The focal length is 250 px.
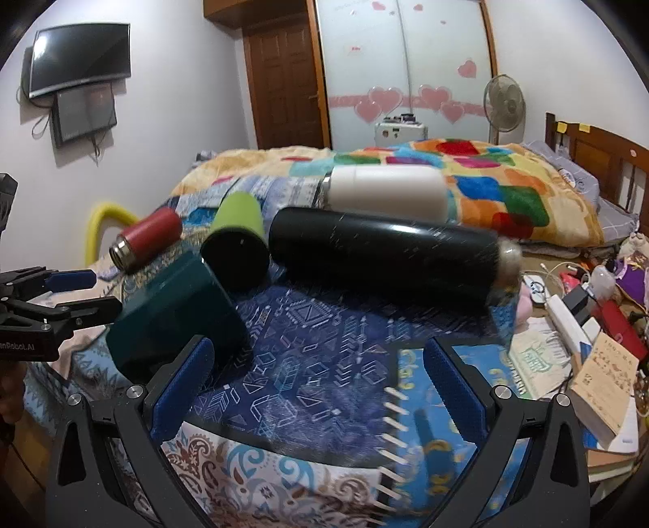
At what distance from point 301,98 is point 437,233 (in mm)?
2764

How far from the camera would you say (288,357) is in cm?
15.9

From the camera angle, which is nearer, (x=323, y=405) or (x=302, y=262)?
(x=323, y=405)

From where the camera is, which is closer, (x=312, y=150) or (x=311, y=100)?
(x=312, y=150)

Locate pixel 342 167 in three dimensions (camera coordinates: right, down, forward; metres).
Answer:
(0.029, -0.117, 0.272)

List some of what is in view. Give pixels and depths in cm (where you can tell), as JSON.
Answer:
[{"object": "fan", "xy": [503, 101]}, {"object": "teal cup", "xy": [175, 312], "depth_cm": 12.5}, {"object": "black cup", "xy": [385, 255], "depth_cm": 17.4}, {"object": "wall screen", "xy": [77, 56]}, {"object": "door", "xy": [283, 81], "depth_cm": 214.8}]

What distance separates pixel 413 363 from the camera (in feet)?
0.476

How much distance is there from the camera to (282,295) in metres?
0.217

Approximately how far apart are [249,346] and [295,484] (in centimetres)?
10.1

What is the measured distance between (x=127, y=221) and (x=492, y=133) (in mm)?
2616

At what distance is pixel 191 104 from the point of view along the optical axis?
5.057 feet

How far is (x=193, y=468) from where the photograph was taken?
0.098 meters

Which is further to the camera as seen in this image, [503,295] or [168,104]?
[168,104]

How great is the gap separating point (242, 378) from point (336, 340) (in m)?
0.070

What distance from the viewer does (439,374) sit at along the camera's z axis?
92 mm

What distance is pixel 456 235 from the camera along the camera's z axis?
15.7 cm

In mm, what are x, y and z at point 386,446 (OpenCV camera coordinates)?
(36, 91, 102)

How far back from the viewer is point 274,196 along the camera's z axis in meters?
0.558
